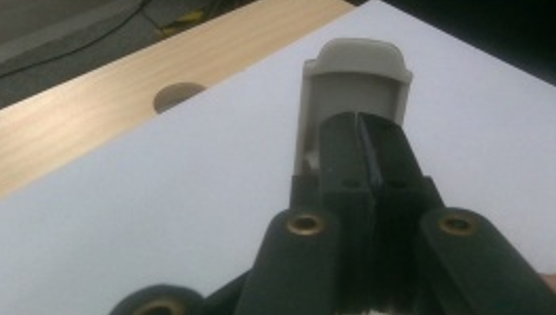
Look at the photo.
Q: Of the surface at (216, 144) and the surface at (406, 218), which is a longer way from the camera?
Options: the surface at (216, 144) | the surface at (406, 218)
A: the surface at (216, 144)
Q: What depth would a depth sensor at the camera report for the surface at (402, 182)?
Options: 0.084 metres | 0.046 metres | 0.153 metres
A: 0.084 metres
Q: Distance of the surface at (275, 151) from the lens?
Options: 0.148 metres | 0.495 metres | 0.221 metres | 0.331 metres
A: 0.331 metres
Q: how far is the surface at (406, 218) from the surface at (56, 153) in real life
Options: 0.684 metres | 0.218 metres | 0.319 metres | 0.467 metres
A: 0.319 metres
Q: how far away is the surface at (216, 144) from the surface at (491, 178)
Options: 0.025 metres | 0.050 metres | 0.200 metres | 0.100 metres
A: 0.200 metres
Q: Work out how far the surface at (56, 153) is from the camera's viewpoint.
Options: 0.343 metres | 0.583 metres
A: 0.343 metres
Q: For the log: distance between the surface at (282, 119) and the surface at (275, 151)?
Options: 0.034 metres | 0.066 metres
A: 0.034 metres
